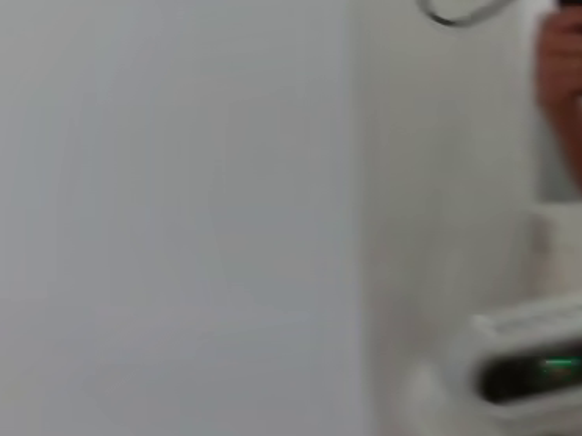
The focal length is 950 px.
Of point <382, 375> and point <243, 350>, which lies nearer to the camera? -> Point <243, 350>
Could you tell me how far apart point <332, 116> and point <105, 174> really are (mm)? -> 193 millimetres
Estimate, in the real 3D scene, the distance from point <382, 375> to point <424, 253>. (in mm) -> 213 millimetres
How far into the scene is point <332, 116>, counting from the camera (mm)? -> 784 millimetres
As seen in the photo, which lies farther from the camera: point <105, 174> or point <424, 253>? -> Point <424, 253>
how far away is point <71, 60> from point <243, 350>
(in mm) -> 278 millimetres
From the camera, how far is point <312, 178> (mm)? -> 782 millimetres
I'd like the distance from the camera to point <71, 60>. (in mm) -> 784 millimetres
